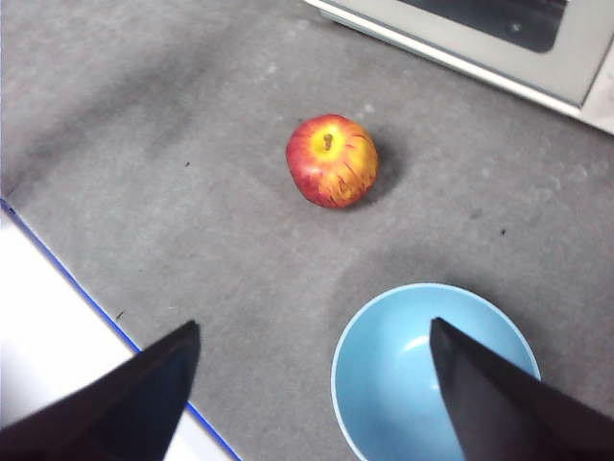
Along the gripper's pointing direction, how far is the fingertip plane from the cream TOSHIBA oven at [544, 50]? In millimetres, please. 230
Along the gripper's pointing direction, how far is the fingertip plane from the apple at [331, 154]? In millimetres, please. 227
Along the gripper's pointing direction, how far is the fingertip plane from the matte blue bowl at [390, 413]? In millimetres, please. 124
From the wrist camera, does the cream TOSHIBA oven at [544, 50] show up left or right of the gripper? right
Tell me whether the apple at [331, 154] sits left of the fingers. no
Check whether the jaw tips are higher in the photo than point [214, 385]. yes
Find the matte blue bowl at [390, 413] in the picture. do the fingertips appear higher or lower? higher
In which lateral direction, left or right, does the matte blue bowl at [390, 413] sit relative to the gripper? right
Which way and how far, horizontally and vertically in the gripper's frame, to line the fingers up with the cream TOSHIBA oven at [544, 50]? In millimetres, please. right: 163, up: 79
